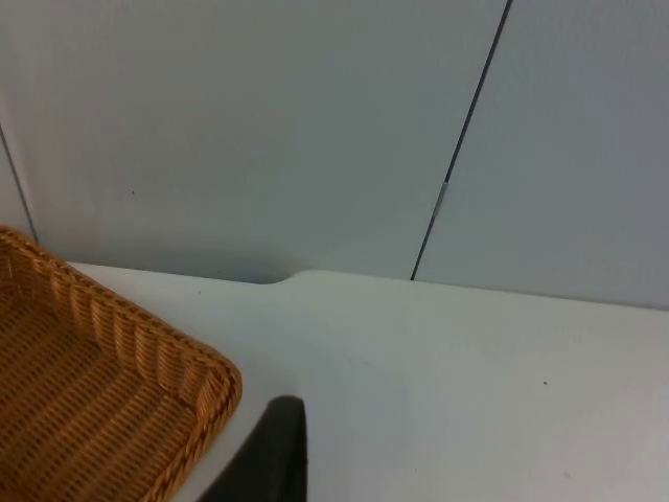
please estimate depth for pixel 416,199
Roughly 0.595 meters from the viewpoint.
camera to pixel 639,486 distance pls
Maybe 0.568 meters.
What depth does the camera see pixel 372,60 at?
Roughly 0.482 meters from the viewpoint.
If I'm looking through this camera, how far away is pixel 181,73?
It's about 0.494 meters away.
Is pixel 300,392 in front of pixel 537,35, as seen from the camera? Yes or no?
No.
